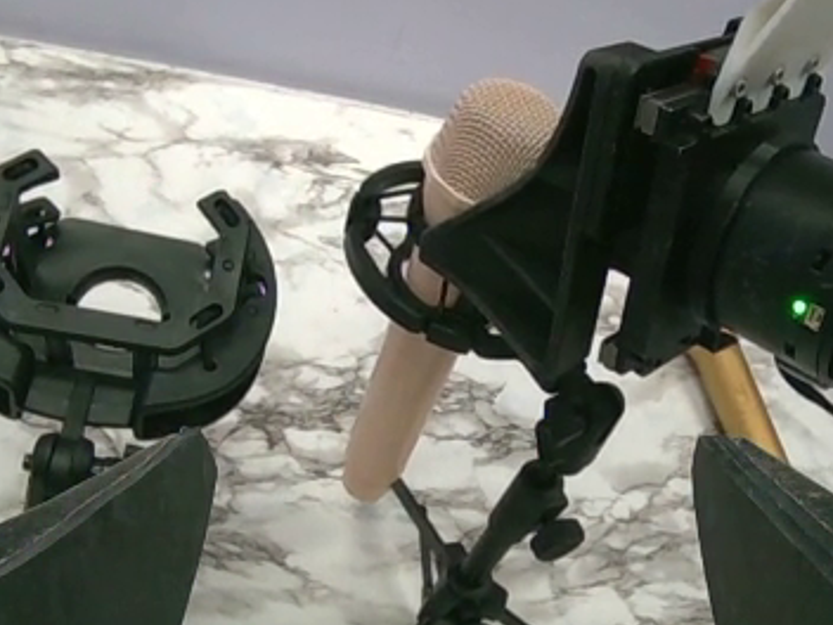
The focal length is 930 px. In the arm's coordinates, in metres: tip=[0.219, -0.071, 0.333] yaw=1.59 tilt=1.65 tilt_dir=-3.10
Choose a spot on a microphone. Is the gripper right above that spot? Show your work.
Microphone: pixel (405, 358)
Spot straight below the gripper: below the picture
Gap right in the picture ≈ 0.028 m
Gap up in the picture ≈ 0.176 m
Picture right, in the arm's axes = (cos(yaw), sin(yaw)) = (cos(1.59), sin(1.59)) = (-0.019, 1.000)
Picture up, in the arm's axes = (-sin(yaw), cos(yaw)) = (-1.000, -0.019)
Move = gap right × picture right + gap up × picture up = 0.028 × (-0.019, 1.000) + 0.176 × (-1.000, -0.019) = (-0.177, 0.025) m
Goal = tip + move = (0.219, -0.071) + (-0.177, 0.025) = (0.042, -0.046) m
Distance to move = √((-0.177)² + 0.025²) = 0.179 m
Lined up (within 0.02 m)? 0.179 ≥ 0.02, so no
